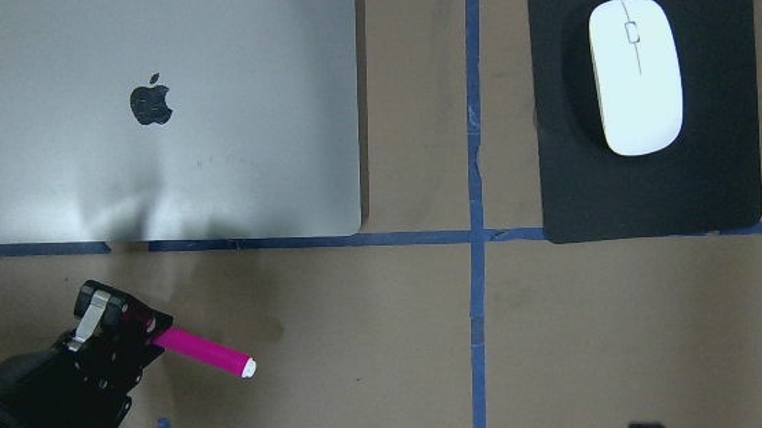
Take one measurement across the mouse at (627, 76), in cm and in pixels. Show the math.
Physical size ~ 5.9 cm
Edge pixels: (596, 81), (679, 69)
Size in pixels = sqrt((679 - 596)**2 + (81 - 69)**2) = 84 px
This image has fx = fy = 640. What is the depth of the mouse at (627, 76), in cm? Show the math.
Distance from the camera = focal length * physical size / size in pixels = 640 * 5.9 / 84 = 45.0 cm
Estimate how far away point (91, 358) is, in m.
0.360
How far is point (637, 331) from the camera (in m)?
0.491
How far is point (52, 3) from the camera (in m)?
0.466
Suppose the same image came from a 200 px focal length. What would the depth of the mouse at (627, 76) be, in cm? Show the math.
Distance from the camera = focal length * physical size / size in pixels = 200 * 5.9 / 84 = 14.0 cm
